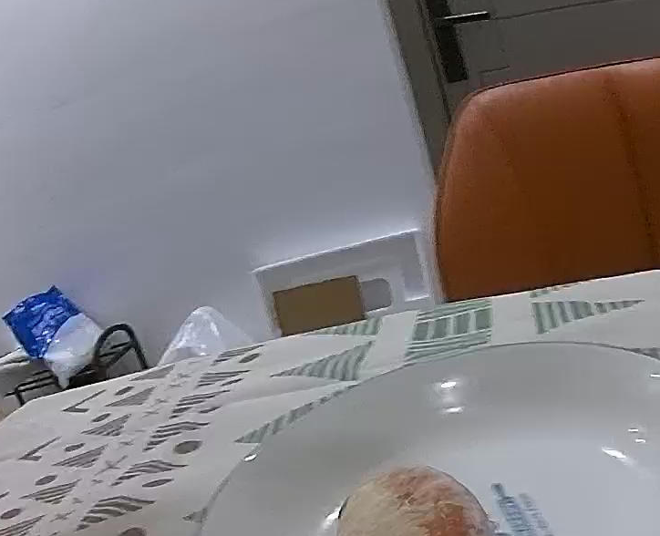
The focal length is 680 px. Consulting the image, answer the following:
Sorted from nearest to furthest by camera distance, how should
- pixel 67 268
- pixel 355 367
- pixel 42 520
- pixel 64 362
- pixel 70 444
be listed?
pixel 42 520 → pixel 355 367 → pixel 70 444 → pixel 64 362 → pixel 67 268

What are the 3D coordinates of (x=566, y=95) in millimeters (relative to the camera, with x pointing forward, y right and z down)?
(739, 264, -208)

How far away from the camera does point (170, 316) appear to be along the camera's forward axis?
2035 millimetres

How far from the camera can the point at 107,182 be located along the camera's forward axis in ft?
6.478

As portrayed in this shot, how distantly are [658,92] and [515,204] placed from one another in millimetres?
229

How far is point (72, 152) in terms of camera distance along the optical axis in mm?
1974

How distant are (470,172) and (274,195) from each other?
46.41 inches

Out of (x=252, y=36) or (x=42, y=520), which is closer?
(x=42, y=520)

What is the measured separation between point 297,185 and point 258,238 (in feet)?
0.620

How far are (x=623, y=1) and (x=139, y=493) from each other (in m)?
1.575

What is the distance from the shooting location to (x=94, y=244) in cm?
204.5

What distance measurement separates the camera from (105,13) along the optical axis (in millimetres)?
1822

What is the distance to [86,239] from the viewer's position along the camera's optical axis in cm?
204.6

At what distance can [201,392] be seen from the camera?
20.02 inches

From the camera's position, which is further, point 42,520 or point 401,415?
point 42,520

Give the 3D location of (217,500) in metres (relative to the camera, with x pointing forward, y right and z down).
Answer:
(0.270, -0.049, 0.095)

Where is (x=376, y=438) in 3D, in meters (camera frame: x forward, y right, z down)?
(0.312, 0.022, 0.079)

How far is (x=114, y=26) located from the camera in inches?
71.99

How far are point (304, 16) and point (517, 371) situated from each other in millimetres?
1558

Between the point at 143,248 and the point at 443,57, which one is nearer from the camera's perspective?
the point at 443,57

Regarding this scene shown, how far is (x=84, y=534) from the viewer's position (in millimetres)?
340

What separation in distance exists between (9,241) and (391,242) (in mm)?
1294

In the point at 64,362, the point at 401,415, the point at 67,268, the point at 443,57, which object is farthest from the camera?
the point at 67,268
